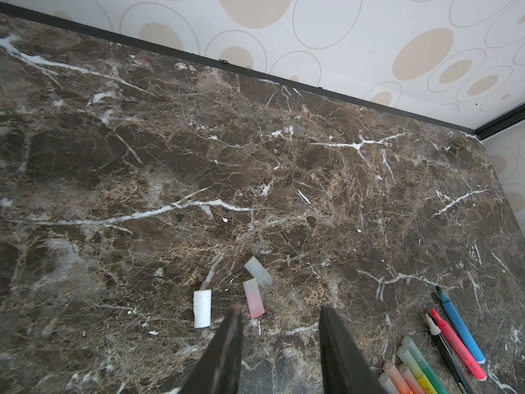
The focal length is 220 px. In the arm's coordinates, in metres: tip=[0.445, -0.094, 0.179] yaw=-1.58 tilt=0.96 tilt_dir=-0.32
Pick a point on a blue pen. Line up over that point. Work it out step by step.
Blue pen: pixel (466, 337)
Where the gripper would land: (218, 310)
Error right in the image: about 0.387 m
Error up in the image: about -0.041 m
Image right, in the arm's axes = (cos(yaw), sin(yaw)) = (cos(-1.58), sin(-1.58)) = (-0.009, -1.000)
Image up, in the arm's axes = (-sin(yaw), cos(yaw)) = (1.000, -0.009)
Move = error right * image right + error up * image up = 0.387 * (-0.009, -1.000) + (-0.041) * (1.000, -0.009) = (-0.044, -0.387) m
New position = tip + move = (0.445, -0.094) + (-0.044, -0.387) = (0.401, -0.481) m
Distance to move = sqrt((-0.044)^2 + (-0.387)^2) = 0.389 m
Lined up to begin with (within 0.02 m)? 0.389 >= 0.02, so no
